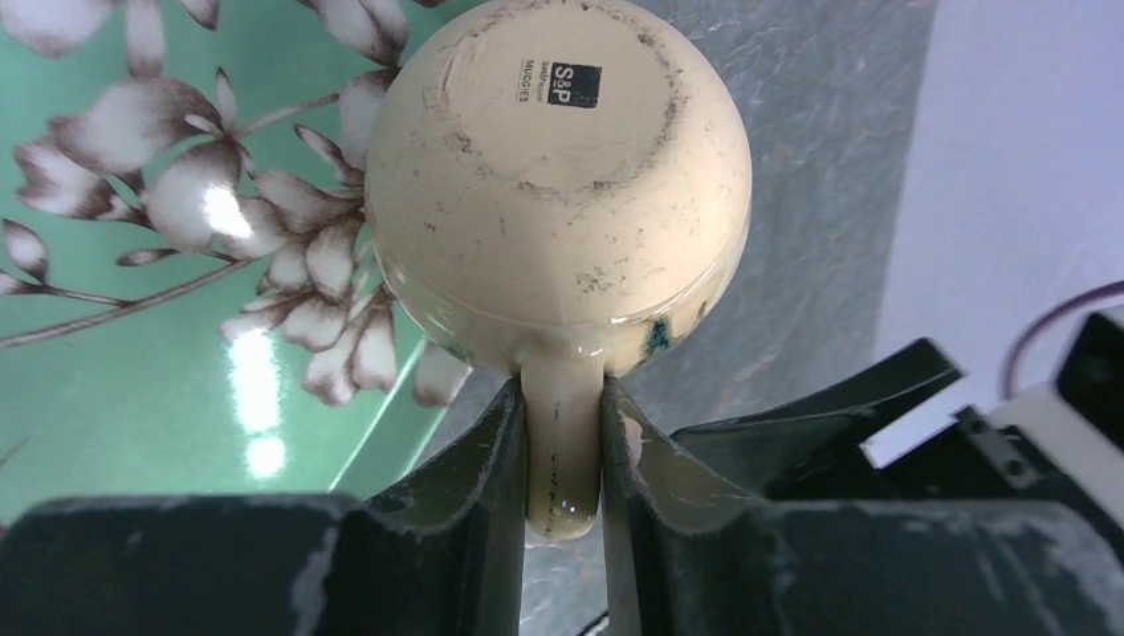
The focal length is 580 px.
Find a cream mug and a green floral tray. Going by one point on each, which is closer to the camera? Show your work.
Cream mug: at (560, 175), depth ≈ 10.6 cm
Green floral tray: at (220, 367), depth ≈ 16.4 cm
Comparison: 10.6 < 16.4
Answer: cream mug
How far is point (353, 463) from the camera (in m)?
0.201
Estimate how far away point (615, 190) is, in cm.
10.6
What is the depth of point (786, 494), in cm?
24.7
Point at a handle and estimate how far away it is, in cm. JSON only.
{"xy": [563, 383], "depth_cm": 12.2}
